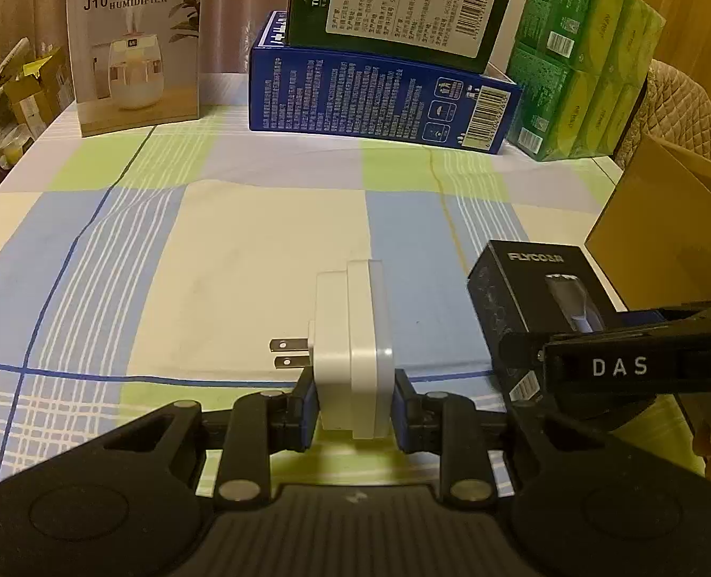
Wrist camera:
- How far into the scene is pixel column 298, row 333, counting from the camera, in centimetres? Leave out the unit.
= 22.2
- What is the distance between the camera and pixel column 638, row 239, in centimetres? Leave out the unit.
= 26.7
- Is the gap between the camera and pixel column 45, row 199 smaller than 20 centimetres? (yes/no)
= No
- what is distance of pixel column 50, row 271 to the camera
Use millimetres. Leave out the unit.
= 213
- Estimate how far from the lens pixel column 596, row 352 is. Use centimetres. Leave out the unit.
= 12.9
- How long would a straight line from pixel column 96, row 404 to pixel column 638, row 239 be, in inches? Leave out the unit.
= 15.6
